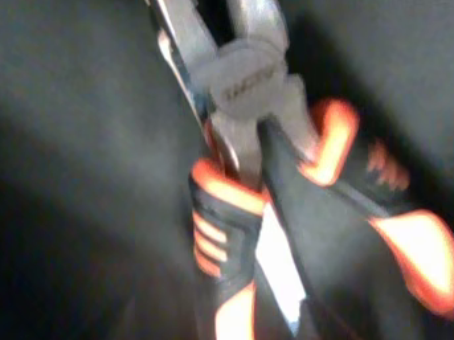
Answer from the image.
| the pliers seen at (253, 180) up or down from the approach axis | Up |
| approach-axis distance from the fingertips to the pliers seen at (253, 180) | 14 millimetres |
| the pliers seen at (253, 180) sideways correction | Right 8 millimetres |
